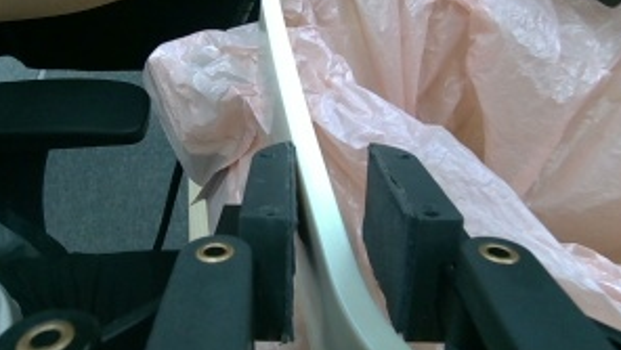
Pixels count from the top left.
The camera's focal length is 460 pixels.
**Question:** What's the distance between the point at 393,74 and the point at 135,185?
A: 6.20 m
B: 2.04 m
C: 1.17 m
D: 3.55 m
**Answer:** C

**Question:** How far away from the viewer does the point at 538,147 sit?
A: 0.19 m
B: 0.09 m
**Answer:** A

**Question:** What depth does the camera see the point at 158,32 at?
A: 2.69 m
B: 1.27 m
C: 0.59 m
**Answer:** B

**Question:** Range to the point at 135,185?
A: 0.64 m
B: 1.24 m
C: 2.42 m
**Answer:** B

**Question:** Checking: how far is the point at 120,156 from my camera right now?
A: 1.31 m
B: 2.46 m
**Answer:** A

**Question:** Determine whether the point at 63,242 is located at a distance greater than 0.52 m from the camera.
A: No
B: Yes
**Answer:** B

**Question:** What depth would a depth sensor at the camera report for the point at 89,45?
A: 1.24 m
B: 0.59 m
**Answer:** A

